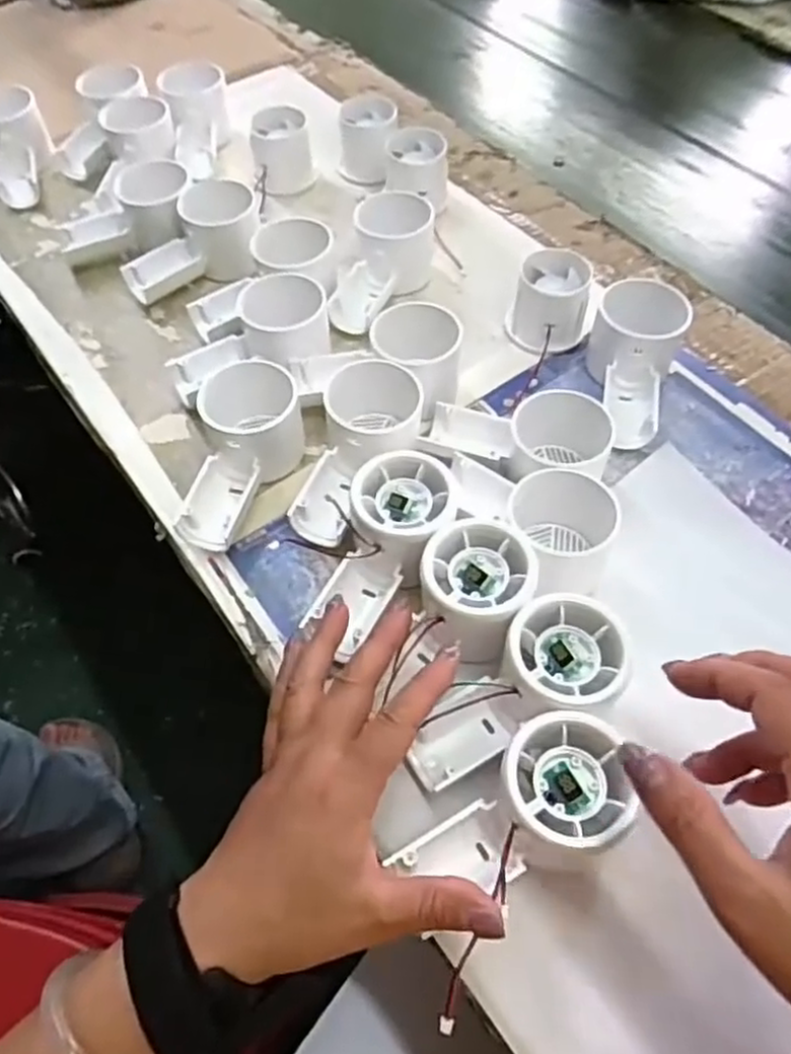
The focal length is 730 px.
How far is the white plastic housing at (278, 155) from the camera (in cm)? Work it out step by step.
Edge pixels: (274, 106), (288, 196)
Actual size ≈ 8.0 cm
Apparent size = √((288 − 274)² + (196 − 106)²) = 91 px
Depth = focal length × actual size ÷ apparent size = 730 × 8.0 ÷ 91 = 64.2 cm
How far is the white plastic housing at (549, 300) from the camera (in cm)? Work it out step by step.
Edge pixels: (550, 247), (551, 353)
Actual size ≈ 7.5 cm
Apparent size = √((551 − 550)² + (353 − 247)²) = 106 px
Depth = focal length × actual size ÷ apparent size = 730 × 7.5 ÷ 106 = 51.7 cm
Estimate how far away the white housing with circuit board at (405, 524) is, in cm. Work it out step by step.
Edge pixels: (404, 450), (404, 588)
Actual size ≈ 7.8 cm
Apparent size = 588 − 450 = 138 px
Depth = focal length × actual size ÷ apparent size = 730 × 7.8 ÷ 138 = 41.3 cm
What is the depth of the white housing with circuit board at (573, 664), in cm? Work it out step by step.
Edge pixels: (501, 661), (630, 661)
Actual size ≈ 6.3 cm
Apparent size = 630 − 501 = 129 px
Depth = focal length × actual size ÷ apparent size = 730 × 6.3 ÷ 129 = 35.7 cm
